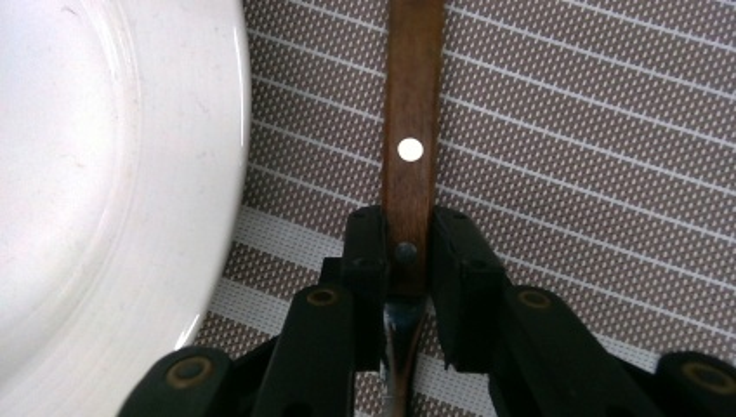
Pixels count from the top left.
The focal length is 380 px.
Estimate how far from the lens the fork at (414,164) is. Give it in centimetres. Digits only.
8.8
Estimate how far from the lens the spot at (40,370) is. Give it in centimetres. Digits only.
9.5
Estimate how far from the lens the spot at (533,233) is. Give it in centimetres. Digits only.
11.4
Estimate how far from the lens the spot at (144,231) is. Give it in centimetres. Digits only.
9.2
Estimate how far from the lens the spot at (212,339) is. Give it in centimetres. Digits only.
12.0
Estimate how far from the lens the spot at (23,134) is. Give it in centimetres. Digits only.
11.6
